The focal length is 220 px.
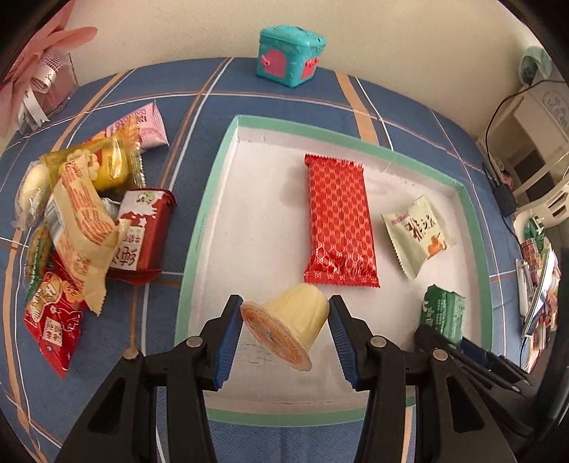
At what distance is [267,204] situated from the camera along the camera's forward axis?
0.174 metres

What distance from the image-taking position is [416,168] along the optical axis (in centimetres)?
20.5

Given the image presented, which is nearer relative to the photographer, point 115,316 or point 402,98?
point 115,316

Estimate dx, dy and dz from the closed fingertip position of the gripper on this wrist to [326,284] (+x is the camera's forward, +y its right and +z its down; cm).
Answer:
(2.8, 3.2, -0.6)

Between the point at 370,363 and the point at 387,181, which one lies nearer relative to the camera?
the point at 370,363

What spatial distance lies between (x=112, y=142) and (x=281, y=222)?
6.16 inches

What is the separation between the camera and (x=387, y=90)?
0.324 metres

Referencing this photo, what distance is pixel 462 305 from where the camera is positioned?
0.143 metres

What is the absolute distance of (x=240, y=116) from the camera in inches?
6.68

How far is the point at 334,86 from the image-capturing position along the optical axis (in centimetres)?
27.7

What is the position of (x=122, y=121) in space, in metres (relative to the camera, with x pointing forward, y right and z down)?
(0.146, -0.159, -0.122)

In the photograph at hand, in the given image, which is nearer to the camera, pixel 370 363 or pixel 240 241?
pixel 370 363

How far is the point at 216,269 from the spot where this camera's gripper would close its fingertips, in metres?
0.053

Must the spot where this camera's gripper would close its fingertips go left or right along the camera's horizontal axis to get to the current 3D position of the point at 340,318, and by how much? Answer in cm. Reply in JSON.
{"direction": "right", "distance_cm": 2.6}

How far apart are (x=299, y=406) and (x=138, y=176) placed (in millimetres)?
222

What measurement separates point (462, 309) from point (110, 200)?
0.315 metres

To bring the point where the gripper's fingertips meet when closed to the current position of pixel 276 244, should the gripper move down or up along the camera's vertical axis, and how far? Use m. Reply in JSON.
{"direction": "up", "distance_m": 0.035}

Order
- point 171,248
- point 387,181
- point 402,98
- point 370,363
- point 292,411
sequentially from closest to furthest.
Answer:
point 370,363
point 292,411
point 171,248
point 387,181
point 402,98

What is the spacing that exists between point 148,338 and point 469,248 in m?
0.340

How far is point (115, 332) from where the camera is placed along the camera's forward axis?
0.118 metres

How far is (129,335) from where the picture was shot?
12.1 cm

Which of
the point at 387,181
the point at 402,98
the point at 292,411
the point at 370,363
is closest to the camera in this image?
the point at 370,363

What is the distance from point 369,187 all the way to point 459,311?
0.489 feet

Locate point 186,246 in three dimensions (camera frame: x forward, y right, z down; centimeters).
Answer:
(15.3, -7.3, 0.2)

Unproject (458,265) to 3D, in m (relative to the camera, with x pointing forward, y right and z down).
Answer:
(0.193, 0.204, 0.024)

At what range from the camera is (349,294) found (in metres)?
0.159
